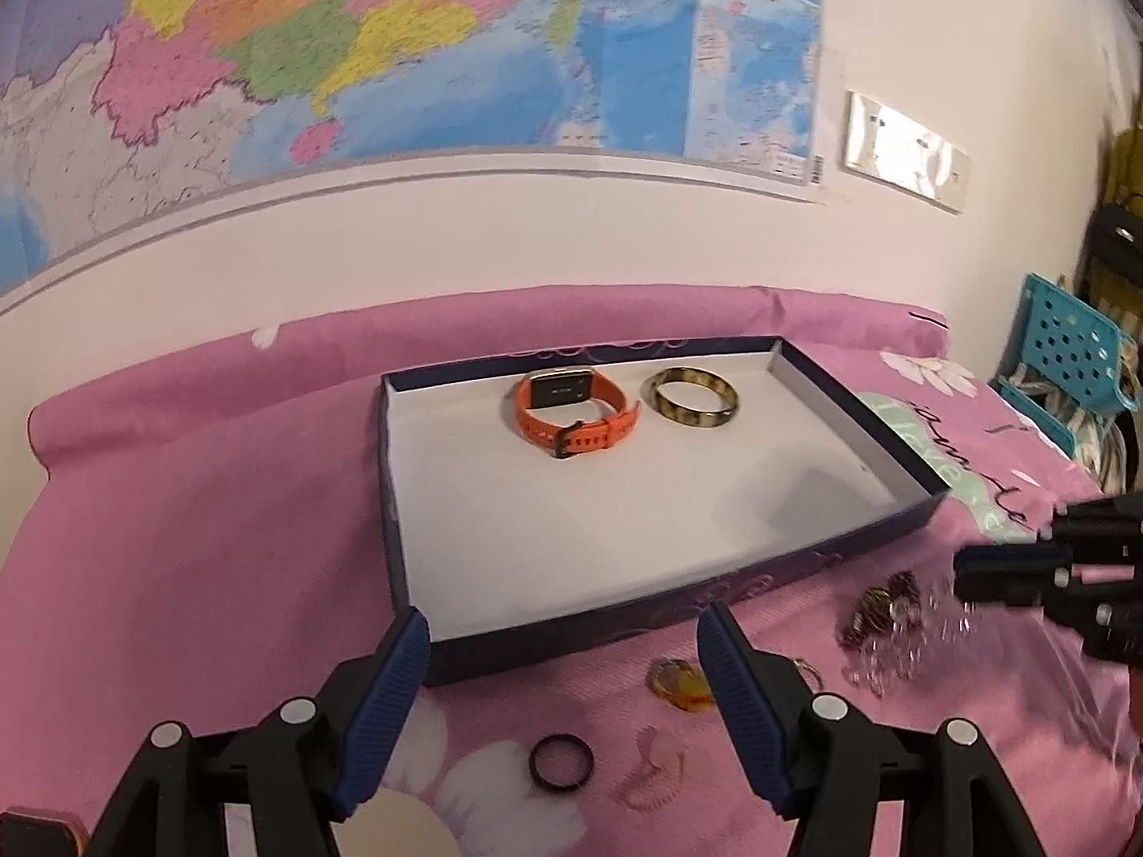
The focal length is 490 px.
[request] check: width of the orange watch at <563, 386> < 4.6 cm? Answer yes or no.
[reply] no
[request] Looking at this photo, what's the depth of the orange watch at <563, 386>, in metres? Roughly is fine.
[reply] The camera is 0.30 m from the orange watch at <563, 386>.
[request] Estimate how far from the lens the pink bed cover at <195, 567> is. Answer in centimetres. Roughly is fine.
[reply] The depth is 19 cm.
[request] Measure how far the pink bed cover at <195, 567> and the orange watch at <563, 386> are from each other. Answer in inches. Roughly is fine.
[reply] I get 9 in.
